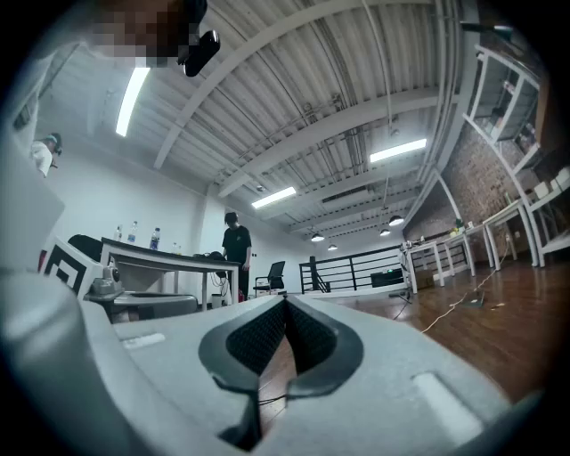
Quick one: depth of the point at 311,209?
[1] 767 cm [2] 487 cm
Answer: [2]
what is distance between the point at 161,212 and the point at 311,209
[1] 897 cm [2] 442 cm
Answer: [2]
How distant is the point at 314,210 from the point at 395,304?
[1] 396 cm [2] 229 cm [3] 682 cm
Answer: [1]
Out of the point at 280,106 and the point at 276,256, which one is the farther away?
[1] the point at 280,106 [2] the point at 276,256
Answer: [2]
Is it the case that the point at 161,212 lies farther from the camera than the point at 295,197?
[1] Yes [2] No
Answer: [2]
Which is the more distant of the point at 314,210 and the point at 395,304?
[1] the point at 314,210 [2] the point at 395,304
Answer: [1]
